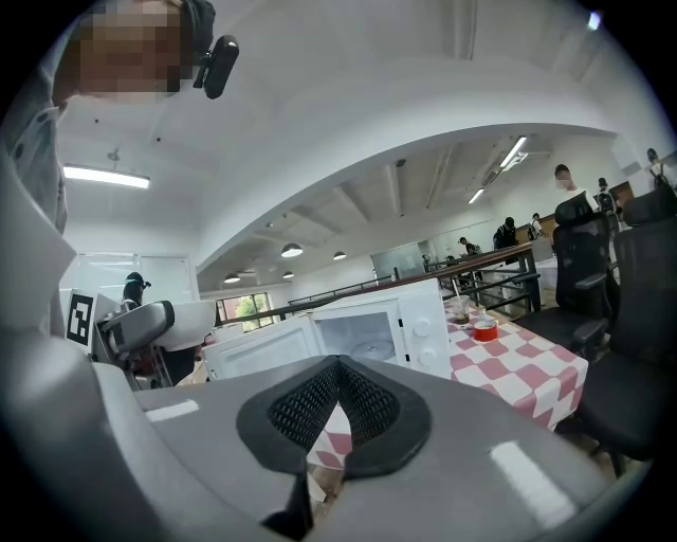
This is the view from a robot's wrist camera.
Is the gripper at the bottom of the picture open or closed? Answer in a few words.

Partly open

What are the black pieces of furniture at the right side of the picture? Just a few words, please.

Black office chairs

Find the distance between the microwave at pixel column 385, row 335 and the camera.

0.69 metres

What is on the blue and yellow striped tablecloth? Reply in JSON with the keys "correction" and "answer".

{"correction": "The tablecloth is not blue and yellow striped; it has a pinkish-red and white checked pattern.", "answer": "A red container and a cup with a drink in it are among the things on it."}

